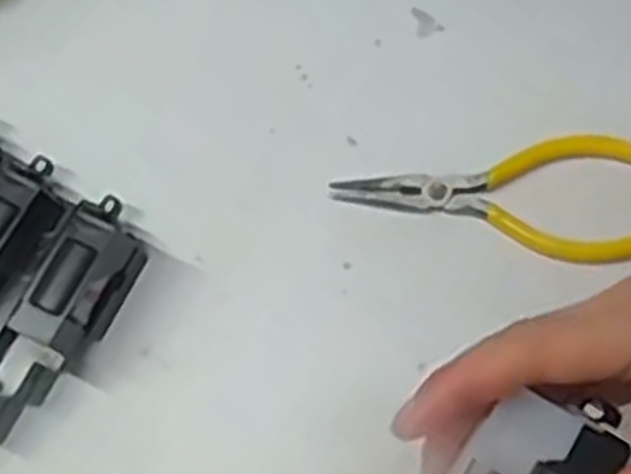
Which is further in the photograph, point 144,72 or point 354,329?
point 144,72

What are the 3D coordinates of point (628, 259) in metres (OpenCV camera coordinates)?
(0.124, 0.009, 0.380)

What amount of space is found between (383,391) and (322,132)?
0.366 ft

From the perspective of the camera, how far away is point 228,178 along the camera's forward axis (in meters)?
0.42

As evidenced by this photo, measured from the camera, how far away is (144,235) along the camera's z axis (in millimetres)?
413

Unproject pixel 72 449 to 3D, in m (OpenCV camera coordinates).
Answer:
(-0.092, 0.081, 0.393)

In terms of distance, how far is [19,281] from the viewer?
0.38m

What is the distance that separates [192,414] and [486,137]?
16.1 centimetres

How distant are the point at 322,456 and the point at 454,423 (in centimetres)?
14.0

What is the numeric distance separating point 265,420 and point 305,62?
151mm

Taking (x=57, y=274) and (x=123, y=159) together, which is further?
(x=123, y=159)

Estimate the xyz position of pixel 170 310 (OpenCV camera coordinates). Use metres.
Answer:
(-0.057, 0.029, 0.402)

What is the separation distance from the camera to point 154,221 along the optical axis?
415mm

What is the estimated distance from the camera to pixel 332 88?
0.42 meters

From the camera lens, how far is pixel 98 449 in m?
0.39

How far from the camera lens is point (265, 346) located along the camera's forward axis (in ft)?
1.29

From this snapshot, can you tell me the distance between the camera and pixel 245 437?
0.39 m

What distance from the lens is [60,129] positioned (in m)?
0.43

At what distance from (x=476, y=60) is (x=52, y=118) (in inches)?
7.22

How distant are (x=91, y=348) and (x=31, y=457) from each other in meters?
0.05

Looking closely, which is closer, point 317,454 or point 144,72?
point 317,454
